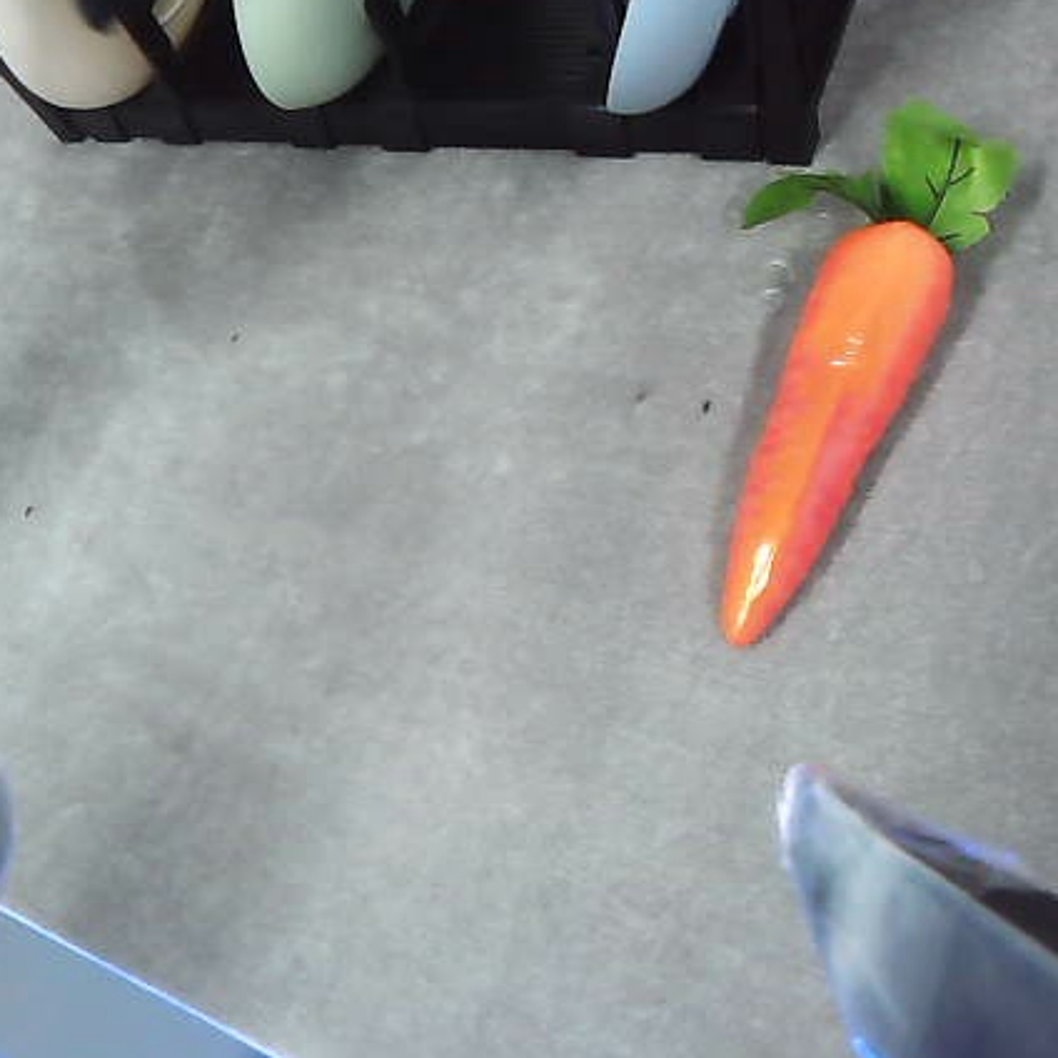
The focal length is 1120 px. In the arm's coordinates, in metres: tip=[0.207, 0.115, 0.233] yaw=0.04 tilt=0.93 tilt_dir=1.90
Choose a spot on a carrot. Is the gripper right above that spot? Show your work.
Carrot: pixel (882, 290)
Where the gripper would land: (688, 1038)
Error right in the image ≈ 0.090 m
Error up in the image ≈ 0.204 m
Image right, in the arm's axes = (cos(yaw), sin(yaw)) = (cos(0.04), sin(0.04)) = (0.999, 0.040)
Image up, in the arm's axes = (-sin(yaw), cos(yaw)) = (-0.040, 0.999)
Move = error right · image right + error up · image up = 0.090 · (0.999, 0.040) + 0.204 · (-0.040, 0.999) = (0.082, 0.207) m
Target = tip + move = (0.207, 0.115) + (0.082, 0.207) = (0.289, 0.322) m
Distance to move = √(0.082² + 0.207²) = 0.223 m
Lined up (within 0.02 m)? 0.223 ≥ 0.02, so no
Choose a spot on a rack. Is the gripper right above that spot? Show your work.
Rack: pixel (490, 66)
Where the gripper would land: (688, 1038)
Error right in the image ≈ -0.033 m
Error up in the image ≈ 0.390 m
Image right, in the arm's axes = (cos(yaw), sin(yaw)) = (cos(0.04), sin(0.04)) = (0.999, 0.040)
Image up, in the arm's axes = (-sin(yaw), cos(yaw)) = (-0.040, 0.999)
Move = error right · image right + error up · image up = -0.033 · (0.999, 0.040) + 0.390 · (-0.040, 0.999) = (-0.049, 0.388) m
Target = tip + move = (0.207, 0.115) + (-0.049, 0.388) = (0.158, 0.503) m
Distance to move = √((-0.049)² + 0.388²) = 0.391 m
Lined up (within 0.02 m)? 0.391 ≥ 0.02, so no
